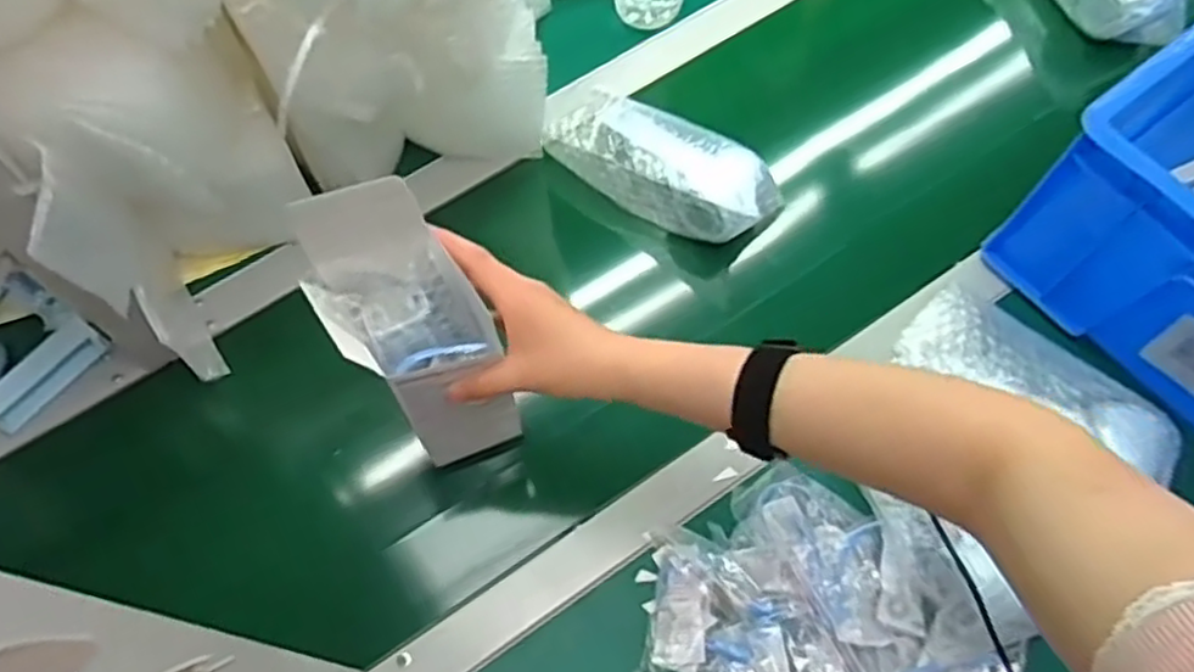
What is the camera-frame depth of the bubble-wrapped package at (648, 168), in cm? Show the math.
Opposite edges: (559, 116), (770, 221)
Physical span parallel to the image plane ≈ 20.1 cm
Span in pixels = √((770 − 559)² + (221 − 116)²) = 236 px
Focal length ≈ 810 px
Distance = focal length × physical span ÷ span in pixels = 810 × 20.1 ÷ 236 = 69.0 cm
